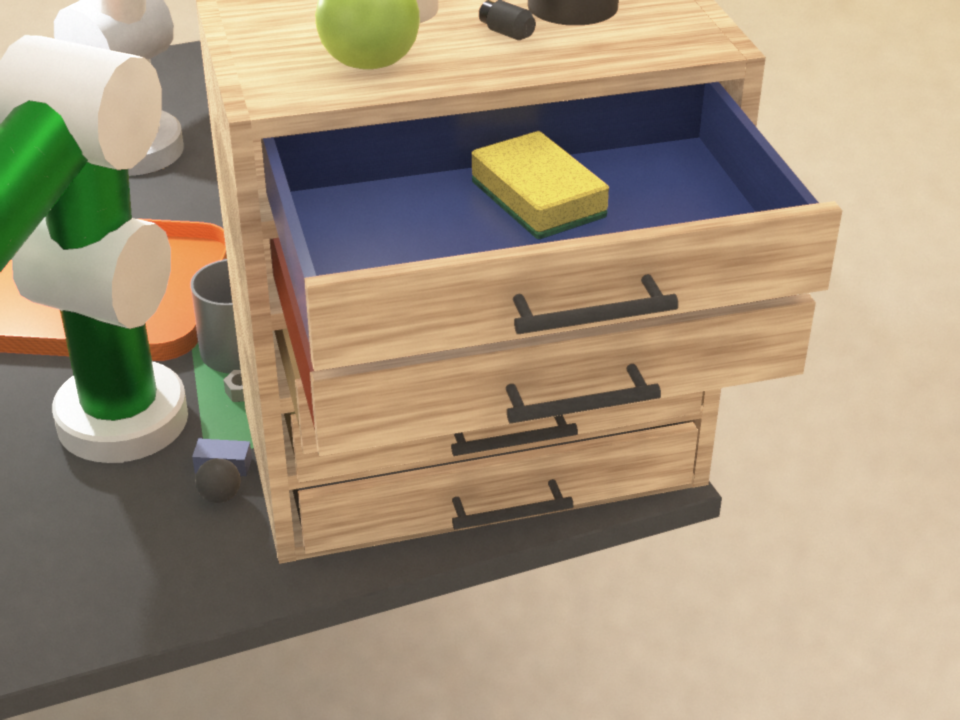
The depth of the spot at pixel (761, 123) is 11 ft.
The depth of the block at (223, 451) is 5 ft.
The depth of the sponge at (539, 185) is 4 ft.
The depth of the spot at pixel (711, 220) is 3 ft.
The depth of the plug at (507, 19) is 4 ft.
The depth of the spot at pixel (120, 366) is 5 ft.
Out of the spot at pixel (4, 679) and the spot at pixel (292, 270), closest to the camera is the spot at pixel (292, 270).
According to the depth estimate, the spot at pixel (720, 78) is 4 ft from the camera.
